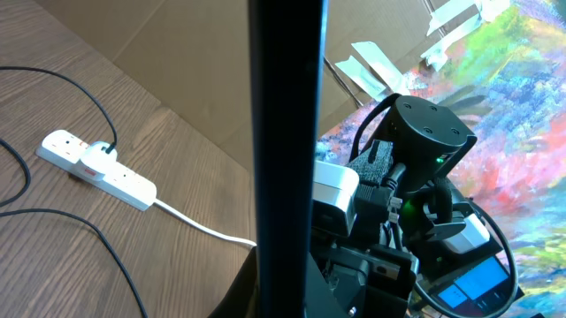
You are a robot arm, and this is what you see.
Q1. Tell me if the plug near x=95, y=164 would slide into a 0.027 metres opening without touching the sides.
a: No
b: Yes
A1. a

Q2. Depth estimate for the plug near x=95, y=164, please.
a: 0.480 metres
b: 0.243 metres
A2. a

